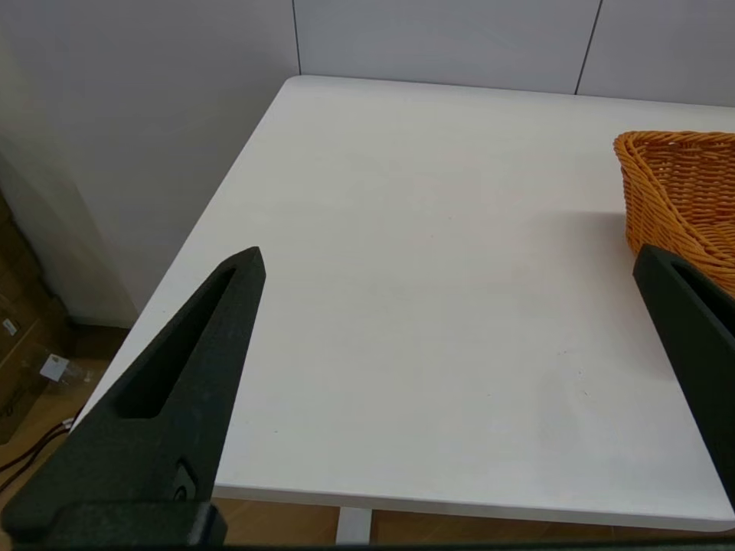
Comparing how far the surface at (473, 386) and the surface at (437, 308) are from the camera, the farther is the surface at (437, 308).
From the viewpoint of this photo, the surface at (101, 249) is 1.036 meters away.
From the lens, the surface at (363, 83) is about 0.698 meters away.
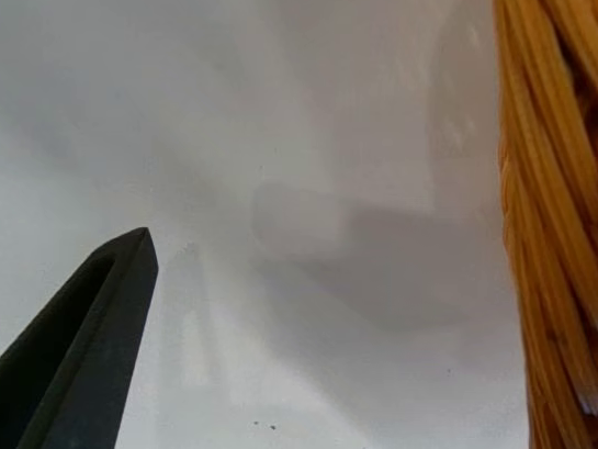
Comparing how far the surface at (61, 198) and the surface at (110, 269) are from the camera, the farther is the surface at (61, 198).
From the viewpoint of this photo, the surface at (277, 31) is 0.142 meters away.
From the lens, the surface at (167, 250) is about 0.158 meters away.
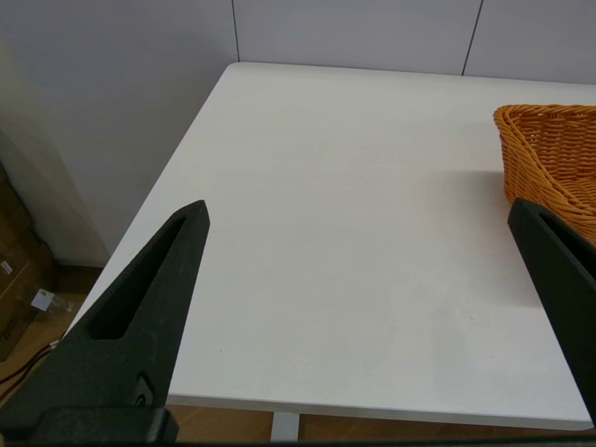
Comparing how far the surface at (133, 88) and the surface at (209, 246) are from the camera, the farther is the surface at (133, 88).
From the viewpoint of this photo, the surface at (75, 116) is 0.841 meters away.
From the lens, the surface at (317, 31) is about 0.666 meters away.
